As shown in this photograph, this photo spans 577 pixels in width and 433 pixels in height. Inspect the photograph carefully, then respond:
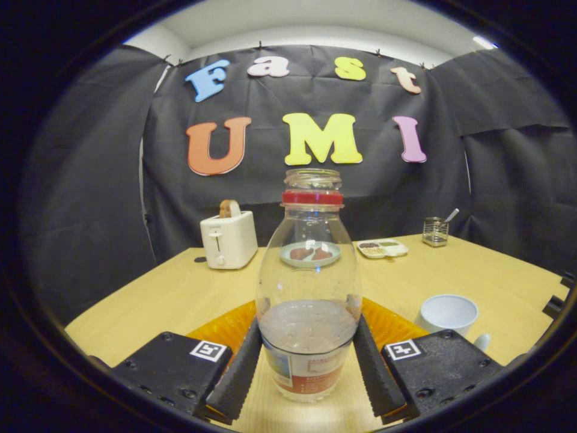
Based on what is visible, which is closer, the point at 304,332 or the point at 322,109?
the point at 304,332

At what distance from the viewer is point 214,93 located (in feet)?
2.599

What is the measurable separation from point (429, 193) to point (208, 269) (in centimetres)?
104.6

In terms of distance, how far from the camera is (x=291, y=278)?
8.7cm

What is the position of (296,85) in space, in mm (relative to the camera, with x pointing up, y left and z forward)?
(780, -21, 801)

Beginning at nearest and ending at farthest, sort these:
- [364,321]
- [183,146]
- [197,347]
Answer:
[197,347] → [364,321] → [183,146]

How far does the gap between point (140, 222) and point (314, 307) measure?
99.1 cm

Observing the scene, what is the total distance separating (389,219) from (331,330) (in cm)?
86.3

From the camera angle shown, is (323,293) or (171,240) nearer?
(323,293)

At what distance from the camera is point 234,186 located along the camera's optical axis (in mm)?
800

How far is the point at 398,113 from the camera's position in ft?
2.620

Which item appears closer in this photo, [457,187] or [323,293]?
[323,293]

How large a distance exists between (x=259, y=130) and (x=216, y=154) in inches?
8.99

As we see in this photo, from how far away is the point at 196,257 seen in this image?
2.119 feet

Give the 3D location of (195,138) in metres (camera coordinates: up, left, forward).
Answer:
(0.422, 0.446, 0.792)

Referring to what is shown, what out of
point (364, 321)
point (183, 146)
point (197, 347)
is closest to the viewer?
point (197, 347)

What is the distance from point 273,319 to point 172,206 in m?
0.904

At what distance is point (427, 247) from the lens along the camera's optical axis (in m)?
0.553

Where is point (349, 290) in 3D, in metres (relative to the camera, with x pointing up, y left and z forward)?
(-0.042, -0.030, 0.088)

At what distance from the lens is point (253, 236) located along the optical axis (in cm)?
66.7

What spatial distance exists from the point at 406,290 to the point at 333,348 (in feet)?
1.035

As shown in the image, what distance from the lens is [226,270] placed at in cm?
52.4

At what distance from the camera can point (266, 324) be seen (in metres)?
0.090
